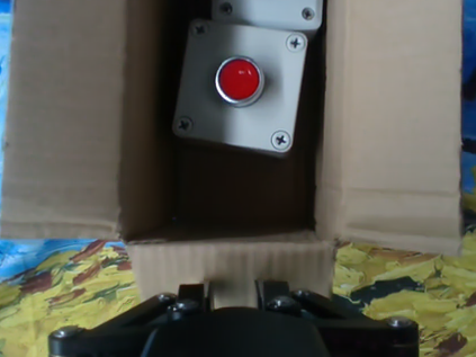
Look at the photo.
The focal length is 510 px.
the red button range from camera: 29 cm
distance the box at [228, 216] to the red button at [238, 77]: 13 cm
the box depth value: 38 cm
